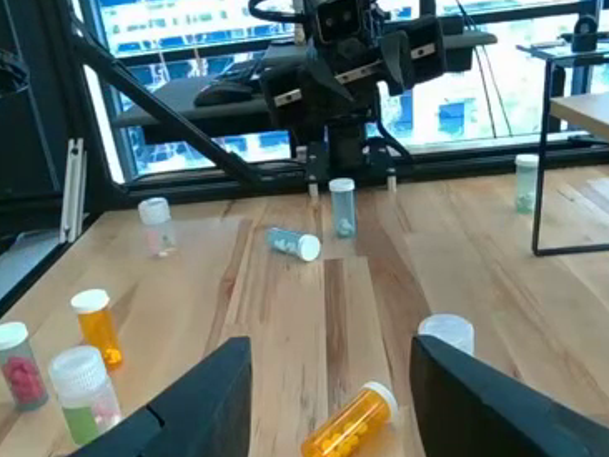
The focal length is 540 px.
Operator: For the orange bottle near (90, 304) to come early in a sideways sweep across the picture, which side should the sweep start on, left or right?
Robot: Left.
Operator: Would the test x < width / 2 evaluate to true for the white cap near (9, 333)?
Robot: Yes.
